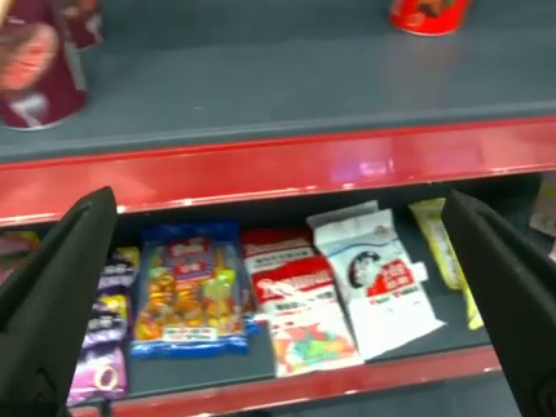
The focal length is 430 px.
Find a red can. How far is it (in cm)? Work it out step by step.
Location: (429, 4)
Edges: (392, 9), (466, 9)
Size in pixels = 466 − 392 = 74 px
Real size ≈ 6.6 cm
Distance = focal length × real size / size in pixels = 430 × 6.6 / 74 = 38.4 cm
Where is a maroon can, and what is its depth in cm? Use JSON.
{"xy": [1, 16], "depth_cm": 24.9}
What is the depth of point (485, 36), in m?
0.399
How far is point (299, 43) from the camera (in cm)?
39.3
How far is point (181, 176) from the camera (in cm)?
28.9
